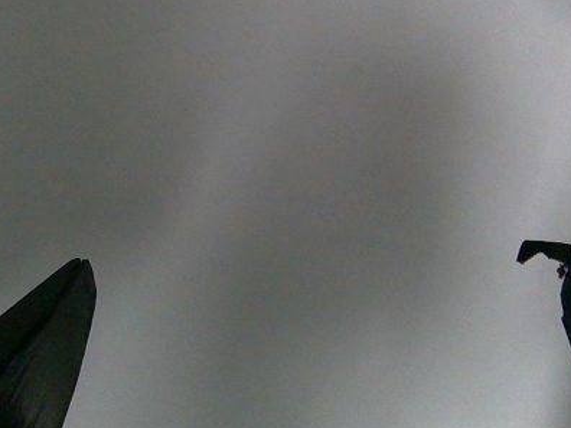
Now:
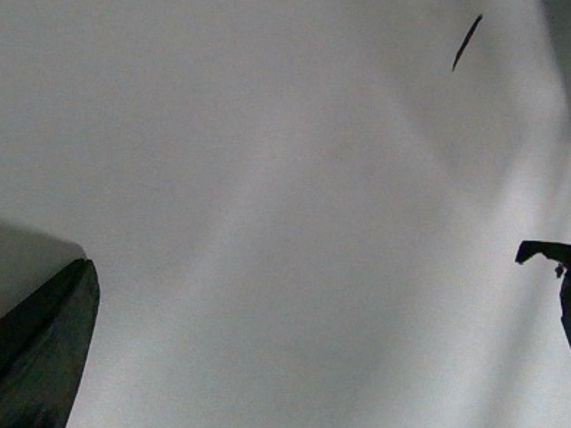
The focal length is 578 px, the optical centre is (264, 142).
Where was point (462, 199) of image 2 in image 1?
[477, 82]
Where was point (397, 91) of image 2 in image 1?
out of view
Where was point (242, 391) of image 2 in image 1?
[288, 280]
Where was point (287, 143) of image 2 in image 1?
[260, 58]
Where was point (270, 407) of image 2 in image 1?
[322, 294]
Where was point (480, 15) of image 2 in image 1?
out of view
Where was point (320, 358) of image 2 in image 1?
[362, 247]
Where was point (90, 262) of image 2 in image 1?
on the gripper
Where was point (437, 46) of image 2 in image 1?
out of view
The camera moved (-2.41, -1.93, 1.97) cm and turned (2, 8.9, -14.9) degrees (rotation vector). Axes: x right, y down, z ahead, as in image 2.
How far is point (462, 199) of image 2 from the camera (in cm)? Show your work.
In image 1: (477, 82)
Lens distortion: small
With the camera's turn undone = (477, 82) rotated by (-2, -8.9, 14.9) degrees = (386, 147)
Shift in x = 386 - 462 = -76 px
Pixels from centre = 386 - 264 = 122 px
Depth = (focal length * move right - pixels from centre * move ahead) / shift = (578 * (-2.41) - 122 * 1.97) / (-76) = (-1392.98 - 240.34) / (-76) = -1633.32 / (-76) = 21.5 cm
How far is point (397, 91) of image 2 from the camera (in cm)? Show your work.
In image 1: out of view, so can't triangulate
Depth: about 15.8 cm
